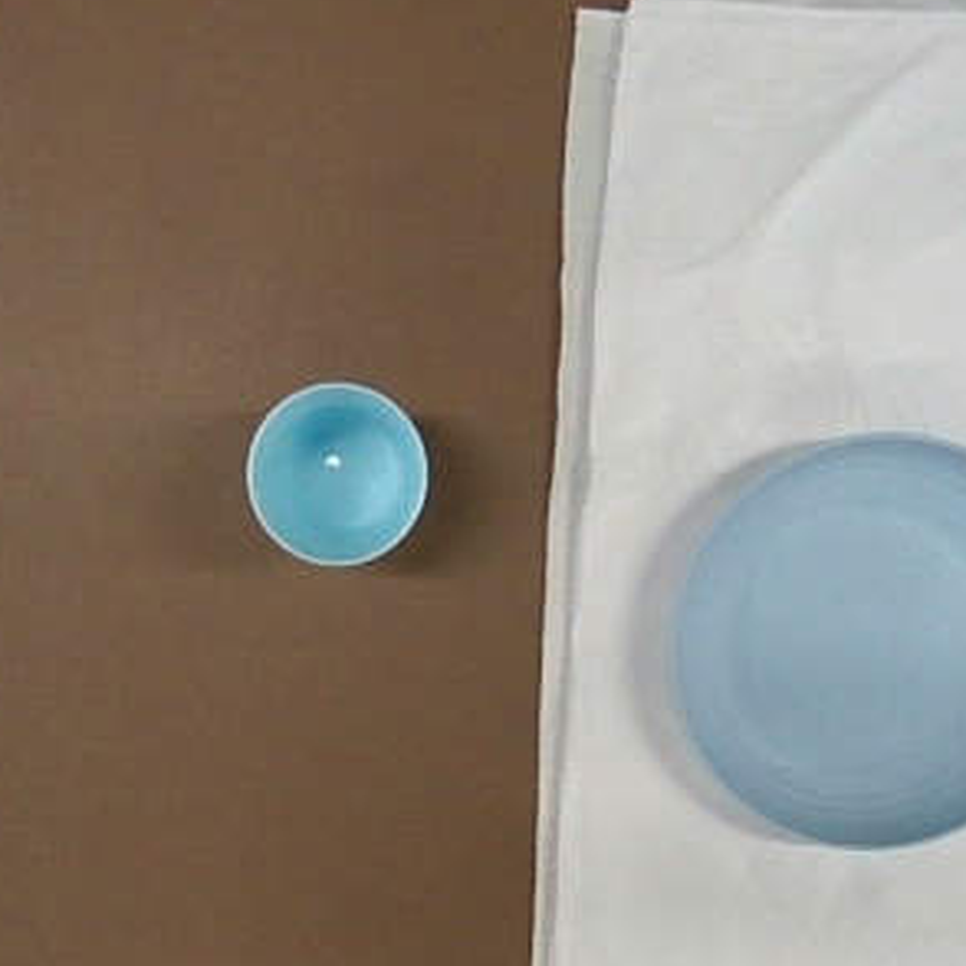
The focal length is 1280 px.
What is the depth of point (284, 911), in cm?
64.0
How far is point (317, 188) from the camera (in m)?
0.602
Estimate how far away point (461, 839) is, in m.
0.634
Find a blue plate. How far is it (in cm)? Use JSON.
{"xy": [878, 606], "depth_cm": 61.1}
